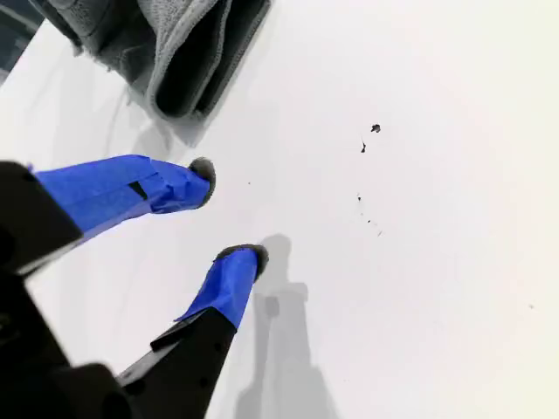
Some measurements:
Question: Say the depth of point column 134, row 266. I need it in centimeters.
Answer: 21.0

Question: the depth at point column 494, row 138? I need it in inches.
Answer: 4.4

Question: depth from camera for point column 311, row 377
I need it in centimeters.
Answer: 12.8

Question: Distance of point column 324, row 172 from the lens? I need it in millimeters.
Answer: 148

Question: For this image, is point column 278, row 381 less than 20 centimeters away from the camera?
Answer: yes

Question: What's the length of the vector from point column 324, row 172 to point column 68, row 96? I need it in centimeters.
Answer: 31.7

